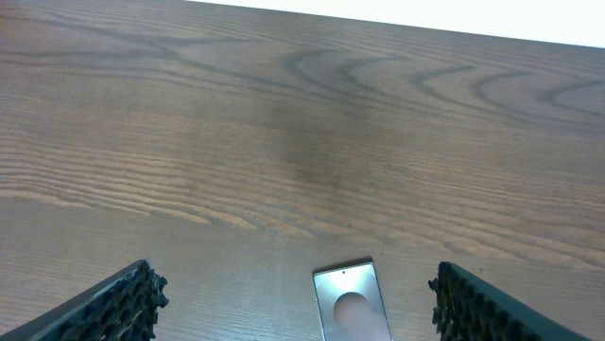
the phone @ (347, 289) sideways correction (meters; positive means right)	0.051
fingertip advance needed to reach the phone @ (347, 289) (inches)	7.7
